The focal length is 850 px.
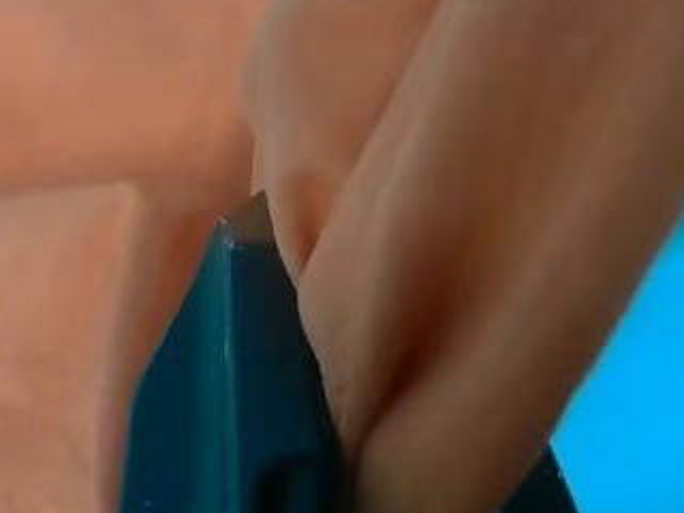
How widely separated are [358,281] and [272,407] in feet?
0.038

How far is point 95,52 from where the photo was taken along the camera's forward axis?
13.6cm

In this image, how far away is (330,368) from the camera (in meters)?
0.065

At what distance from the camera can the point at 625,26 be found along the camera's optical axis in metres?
0.074

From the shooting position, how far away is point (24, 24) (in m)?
0.138

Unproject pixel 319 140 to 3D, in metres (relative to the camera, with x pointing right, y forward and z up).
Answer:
(-0.002, 0.078, 0.011)

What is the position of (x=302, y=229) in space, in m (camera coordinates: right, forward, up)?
(-0.004, 0.076, 0.002)

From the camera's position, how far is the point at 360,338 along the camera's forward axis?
64 mm

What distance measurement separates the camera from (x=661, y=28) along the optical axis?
74 mm

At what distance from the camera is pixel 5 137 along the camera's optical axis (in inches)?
5.51

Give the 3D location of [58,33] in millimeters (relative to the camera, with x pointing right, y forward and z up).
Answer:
(-48, 137, 38)

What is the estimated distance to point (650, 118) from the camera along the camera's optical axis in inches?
2.89

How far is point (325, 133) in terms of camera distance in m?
0.078

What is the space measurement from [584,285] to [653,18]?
0.024 metres
